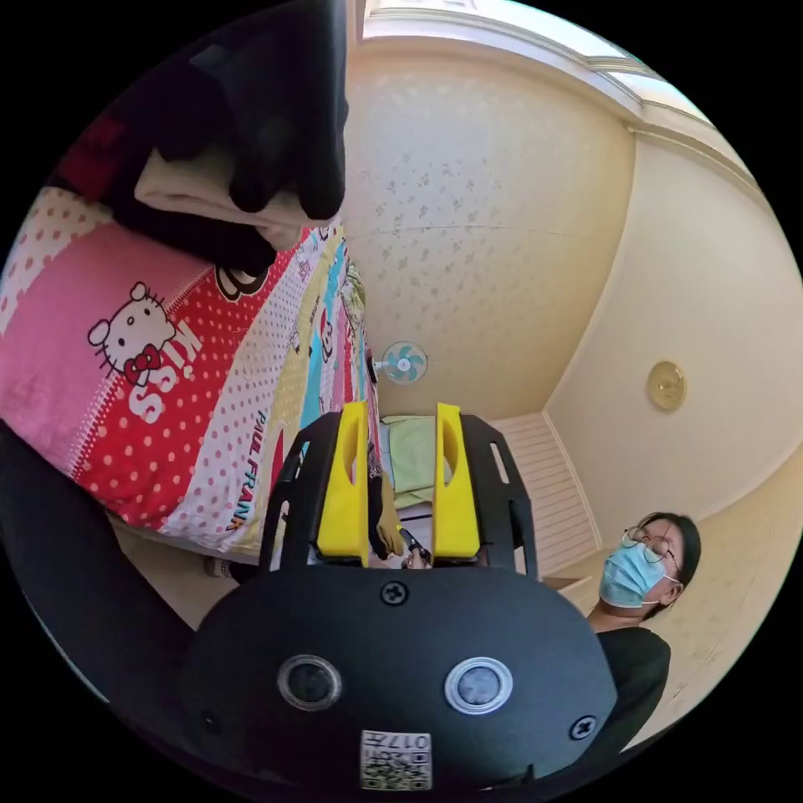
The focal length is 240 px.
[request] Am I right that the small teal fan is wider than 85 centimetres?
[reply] No
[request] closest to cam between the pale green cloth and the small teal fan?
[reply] The small teal fan
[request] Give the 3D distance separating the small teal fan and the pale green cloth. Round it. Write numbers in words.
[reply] One hundred twenty-seven centimetres
